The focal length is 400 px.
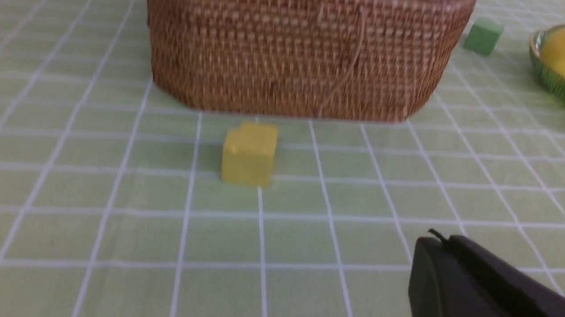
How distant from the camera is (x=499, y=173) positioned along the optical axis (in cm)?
35.0

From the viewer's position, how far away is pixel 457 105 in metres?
0.418

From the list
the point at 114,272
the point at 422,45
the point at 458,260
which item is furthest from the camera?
the point at 422,45

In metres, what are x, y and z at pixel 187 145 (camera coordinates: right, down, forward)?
(-0.073, -0.010, 0.312)

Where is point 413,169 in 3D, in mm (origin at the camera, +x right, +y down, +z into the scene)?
(111, 10, 343)

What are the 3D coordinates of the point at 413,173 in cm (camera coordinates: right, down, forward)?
(11.0, 1.2, 34.0)

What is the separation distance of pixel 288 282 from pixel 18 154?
19.9cm

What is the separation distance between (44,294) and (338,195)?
19.3 cm

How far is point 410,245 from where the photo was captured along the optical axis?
0.275m

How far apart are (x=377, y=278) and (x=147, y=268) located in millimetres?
136

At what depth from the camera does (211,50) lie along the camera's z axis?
0.311 m

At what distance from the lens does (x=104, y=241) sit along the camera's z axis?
0.759ft

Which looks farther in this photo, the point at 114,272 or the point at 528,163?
the point at 528,163

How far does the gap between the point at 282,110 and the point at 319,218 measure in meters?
0.112

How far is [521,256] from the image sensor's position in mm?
287

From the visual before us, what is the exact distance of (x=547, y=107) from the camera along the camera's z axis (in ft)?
1.471

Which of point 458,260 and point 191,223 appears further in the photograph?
point 191,223

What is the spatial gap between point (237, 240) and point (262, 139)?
0.070m

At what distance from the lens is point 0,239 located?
0.220m

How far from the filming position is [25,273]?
8.15 inches

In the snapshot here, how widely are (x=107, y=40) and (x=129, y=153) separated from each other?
0.576 feet

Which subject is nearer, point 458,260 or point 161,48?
point 458,260

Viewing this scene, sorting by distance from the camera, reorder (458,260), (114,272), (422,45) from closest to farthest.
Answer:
(458,260)
(114,272)
(422,45)
